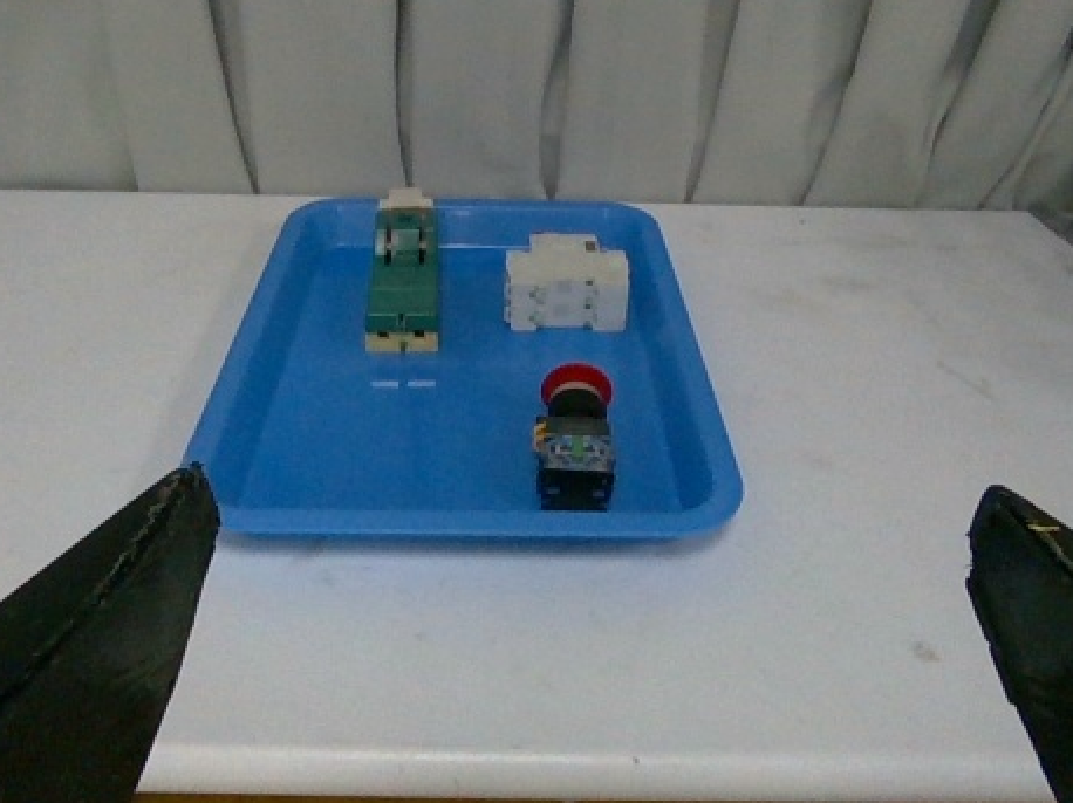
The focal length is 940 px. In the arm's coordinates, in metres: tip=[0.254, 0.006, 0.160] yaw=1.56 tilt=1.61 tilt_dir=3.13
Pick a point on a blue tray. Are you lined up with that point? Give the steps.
Blue tray: at (324, 436)
Spot straight below the gripper: below the picture
Gap right in the picture ~ -0.096 m
Gap up in the picture ~ 0.334 m
Picture right, in the arm's axes = (cos(yaw), sin(yaw)) = (cos(1.56), sin(1.56)) = (0.011, 1.000)
Picture up, in the arm's axes = (-sin(yaw), cos(yaw)) = (-1.000, 0.011)
Move = gap right * picture right + gap up * picture up = -0.096 * (0.011, 1.000) + 0.334 * (-1.000, 0.011) = (-0.335, -0.092) m
Goal = tip + move = (0.254, 0.006) + (-0.335, -0.092) = (-0.081, -0.086) m
Length of the move = sqrt((-0.335)**2 + (-0.092)**2) = 0.347 m
Lined up (within 0.02 m)? 0.347 >= 0.02, so no
